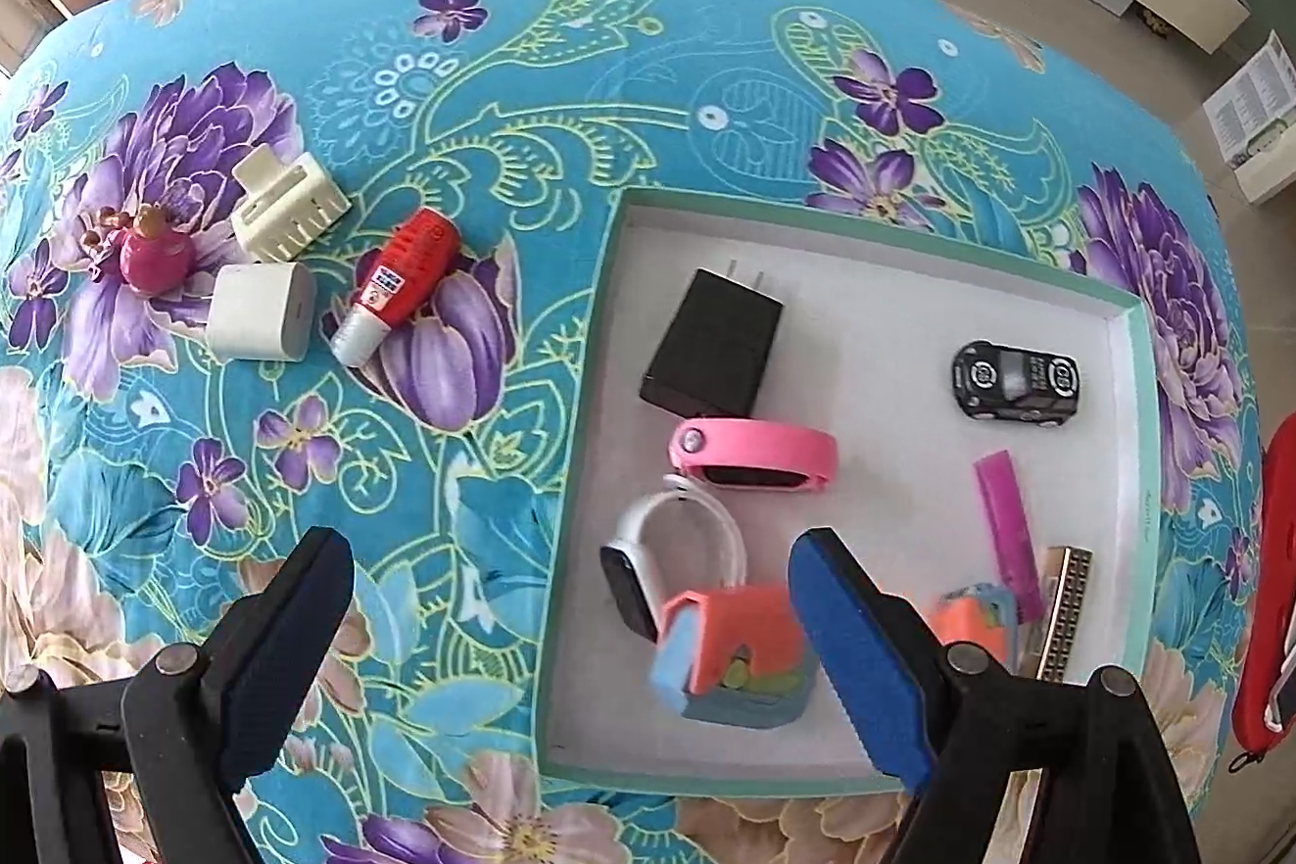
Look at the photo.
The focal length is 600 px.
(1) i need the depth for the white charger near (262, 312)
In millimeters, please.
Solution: approximately 232 millimeters
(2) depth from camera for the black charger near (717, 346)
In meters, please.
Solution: approximately 0.214 meters
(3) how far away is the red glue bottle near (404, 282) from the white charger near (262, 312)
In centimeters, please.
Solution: approximately 6.4 centimeters
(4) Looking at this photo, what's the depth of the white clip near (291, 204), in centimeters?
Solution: approximately 23.7 centimeters
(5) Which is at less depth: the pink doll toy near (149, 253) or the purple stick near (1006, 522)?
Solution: the purple stick
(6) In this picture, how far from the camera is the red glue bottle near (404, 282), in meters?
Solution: approximately 0.242 meters
